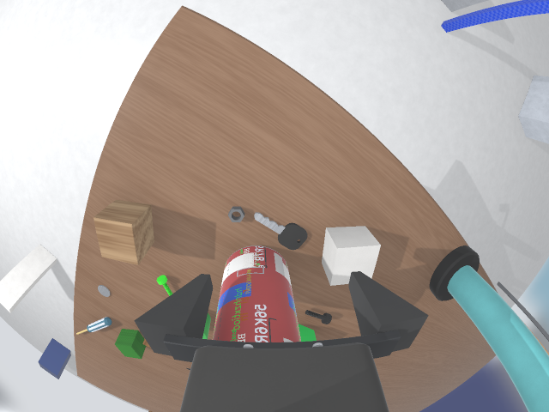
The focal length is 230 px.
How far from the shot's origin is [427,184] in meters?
1.20

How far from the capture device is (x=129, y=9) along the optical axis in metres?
0.72

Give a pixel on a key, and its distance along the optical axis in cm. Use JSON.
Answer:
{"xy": [285, 233], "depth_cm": 22.1}

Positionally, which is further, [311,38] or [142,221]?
[311,38]

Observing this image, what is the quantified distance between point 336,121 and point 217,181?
115mm

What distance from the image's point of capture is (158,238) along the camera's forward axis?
0.22 metres

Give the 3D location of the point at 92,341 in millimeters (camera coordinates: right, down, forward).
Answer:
(-346, 257, 298)

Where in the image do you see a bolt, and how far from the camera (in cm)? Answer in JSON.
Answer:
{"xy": [324, 317], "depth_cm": 26.7}

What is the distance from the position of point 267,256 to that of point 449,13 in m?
1.68

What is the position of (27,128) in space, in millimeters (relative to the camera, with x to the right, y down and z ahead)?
(-1617, -509, 861)

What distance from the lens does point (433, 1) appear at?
0.75 meters

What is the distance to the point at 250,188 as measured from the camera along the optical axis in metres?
0.20

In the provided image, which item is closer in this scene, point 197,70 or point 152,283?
point 197,70

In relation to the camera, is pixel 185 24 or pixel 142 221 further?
pixel 142 221

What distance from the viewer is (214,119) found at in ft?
0.59

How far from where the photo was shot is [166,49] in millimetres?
151

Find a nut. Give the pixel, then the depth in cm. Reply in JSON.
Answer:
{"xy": [235, 218], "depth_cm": 21.1}

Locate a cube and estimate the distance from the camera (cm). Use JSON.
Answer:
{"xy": [124, 231], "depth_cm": 16.8}

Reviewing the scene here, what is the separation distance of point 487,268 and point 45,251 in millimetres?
3937

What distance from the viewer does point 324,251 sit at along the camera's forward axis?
0.23 m

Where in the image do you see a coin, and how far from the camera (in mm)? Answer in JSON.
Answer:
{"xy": [104, 290], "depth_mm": 243}

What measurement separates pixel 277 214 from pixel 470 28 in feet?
5.80

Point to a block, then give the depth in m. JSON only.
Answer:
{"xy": [348, 253], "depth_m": 0.194}
